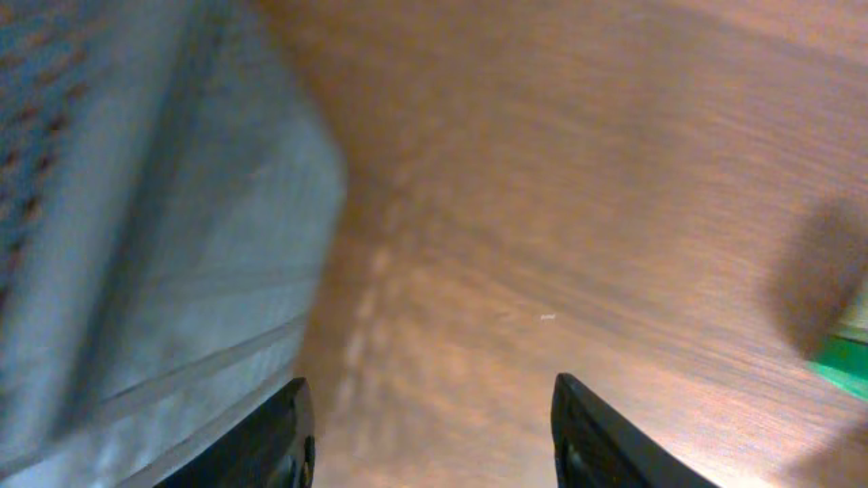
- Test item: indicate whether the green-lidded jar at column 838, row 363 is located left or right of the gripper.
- The answer is right.
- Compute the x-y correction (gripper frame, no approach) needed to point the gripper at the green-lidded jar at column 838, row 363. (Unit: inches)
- Go 10.6 inches right and 5.0 inches down.
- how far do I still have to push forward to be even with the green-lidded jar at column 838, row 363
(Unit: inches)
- 6.1 inches from the fingertips.
